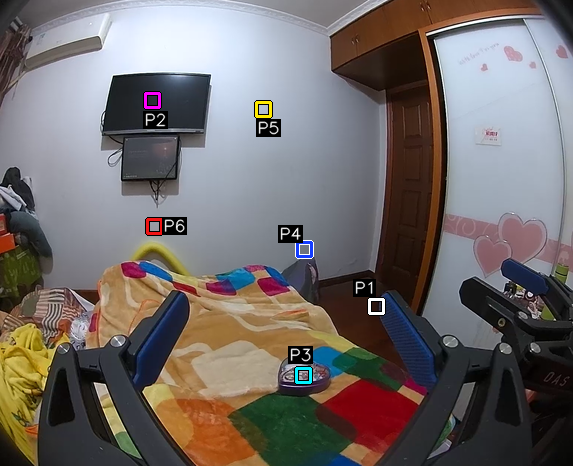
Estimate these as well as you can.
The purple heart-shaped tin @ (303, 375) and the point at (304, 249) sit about 156.9 cm from each other.
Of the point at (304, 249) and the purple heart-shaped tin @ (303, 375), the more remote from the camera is the point at (304, 249).
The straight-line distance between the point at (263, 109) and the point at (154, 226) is 114.3 cm.
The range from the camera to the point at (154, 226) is 136.6 cm.
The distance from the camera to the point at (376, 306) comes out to 177.7 cm.
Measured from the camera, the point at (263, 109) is 152.7 cm away.
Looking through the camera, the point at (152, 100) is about 110.7 cm away.
